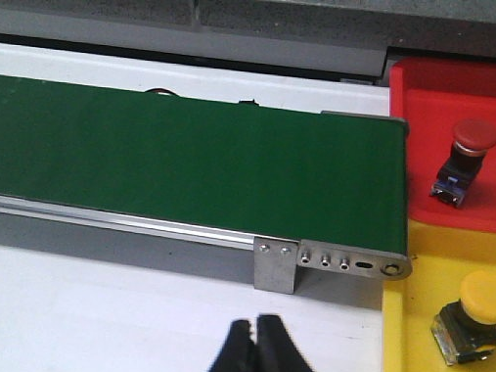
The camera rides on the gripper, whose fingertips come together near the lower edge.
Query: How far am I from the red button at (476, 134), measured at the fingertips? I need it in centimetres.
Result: 36.3
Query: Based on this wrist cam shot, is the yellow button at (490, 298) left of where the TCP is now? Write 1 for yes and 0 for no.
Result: 0
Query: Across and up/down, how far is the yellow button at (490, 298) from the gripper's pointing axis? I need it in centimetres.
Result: right: 14.8, then down: 8.2
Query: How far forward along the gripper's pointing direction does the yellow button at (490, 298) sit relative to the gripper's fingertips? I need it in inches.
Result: 6.9
